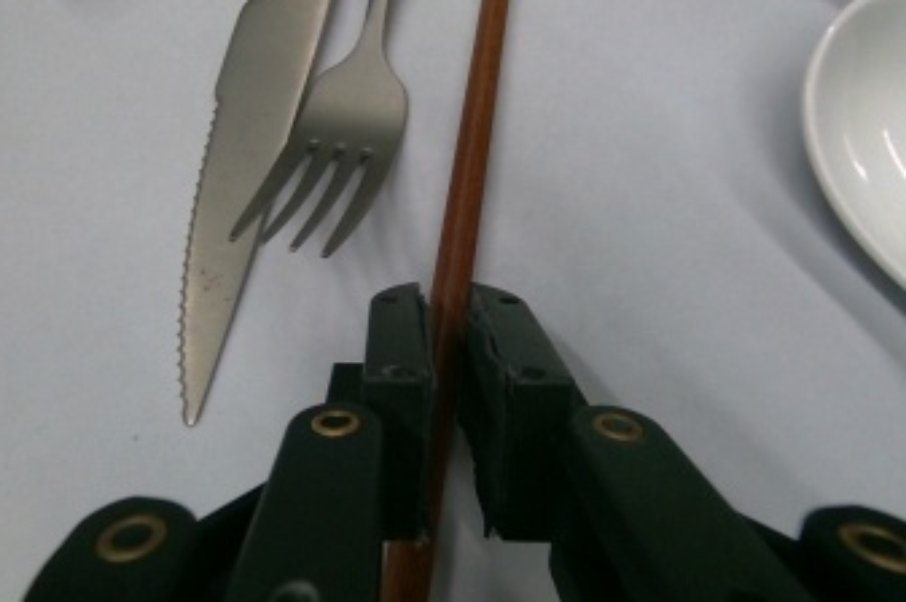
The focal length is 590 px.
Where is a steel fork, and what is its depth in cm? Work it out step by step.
Pixel: (342, 143)
Edge pixels: (308, 98), (397, 148)
Size in pixels = √((397 - 308)² + (148 - 98)²) = 102 px
Physical size ≈ 2.3 cm
Depth = focal length × physical size / size in pixels = 590 × 2.3 / 102 = 13.3 cm
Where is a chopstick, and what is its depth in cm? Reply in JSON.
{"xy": [409, 560], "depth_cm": 9.4}
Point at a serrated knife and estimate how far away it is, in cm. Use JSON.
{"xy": [278, 25], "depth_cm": 13.5}
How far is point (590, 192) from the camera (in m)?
0.120
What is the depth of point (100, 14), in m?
0.141
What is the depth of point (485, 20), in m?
0.135
